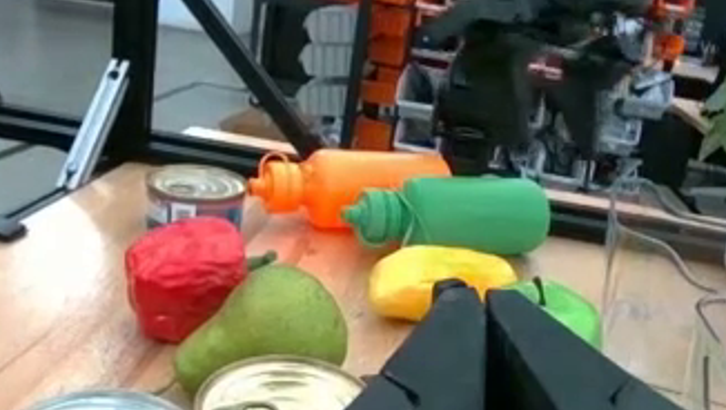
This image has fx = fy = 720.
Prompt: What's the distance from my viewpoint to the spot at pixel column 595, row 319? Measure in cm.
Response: 42.4 cm.

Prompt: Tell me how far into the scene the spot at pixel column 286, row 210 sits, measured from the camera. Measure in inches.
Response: 26.5 in.

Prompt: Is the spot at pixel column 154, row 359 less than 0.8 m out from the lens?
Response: Yes.

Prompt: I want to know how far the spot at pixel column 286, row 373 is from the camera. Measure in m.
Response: 0.365 m.

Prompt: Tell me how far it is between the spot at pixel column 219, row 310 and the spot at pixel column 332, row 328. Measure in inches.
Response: 3.6 in.

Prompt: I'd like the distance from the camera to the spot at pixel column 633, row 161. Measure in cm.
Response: 230.9 cm.

